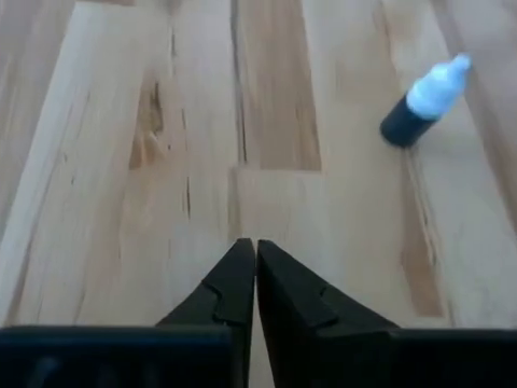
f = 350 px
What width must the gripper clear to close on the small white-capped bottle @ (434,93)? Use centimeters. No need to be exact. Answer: 2 centimeters
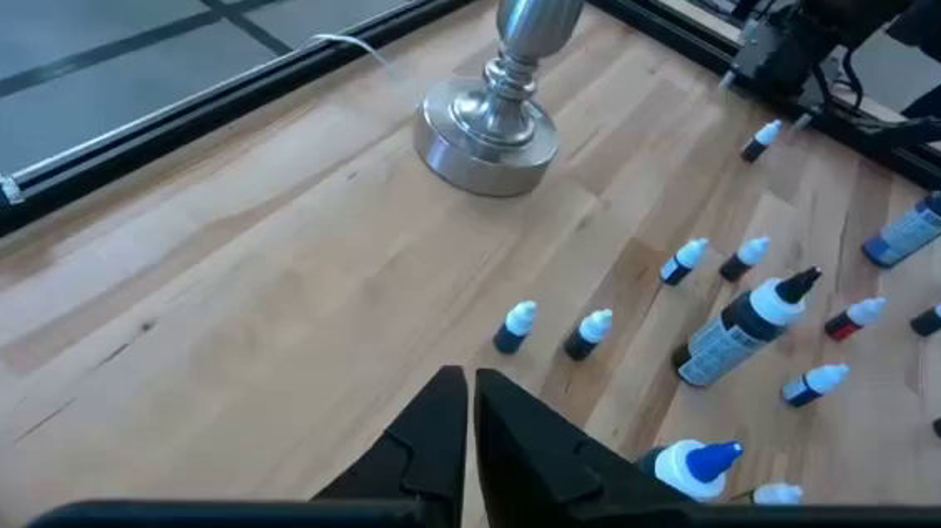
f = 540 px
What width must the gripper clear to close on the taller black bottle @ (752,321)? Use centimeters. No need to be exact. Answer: 3 centimeters
